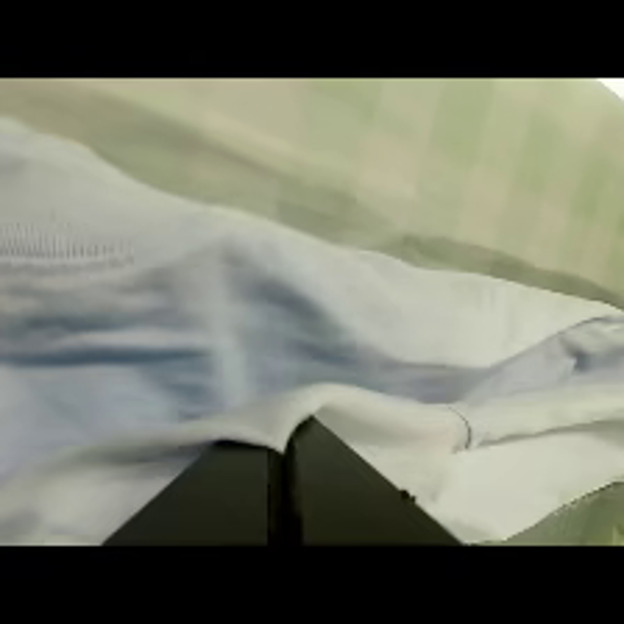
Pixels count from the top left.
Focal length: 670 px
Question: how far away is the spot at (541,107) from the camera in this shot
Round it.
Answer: 14 inches

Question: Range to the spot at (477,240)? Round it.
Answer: 13 inches

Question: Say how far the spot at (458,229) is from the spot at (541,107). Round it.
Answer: 3 inches

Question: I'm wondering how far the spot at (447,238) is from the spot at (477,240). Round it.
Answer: 1 inch

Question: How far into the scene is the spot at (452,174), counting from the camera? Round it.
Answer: 12 inches

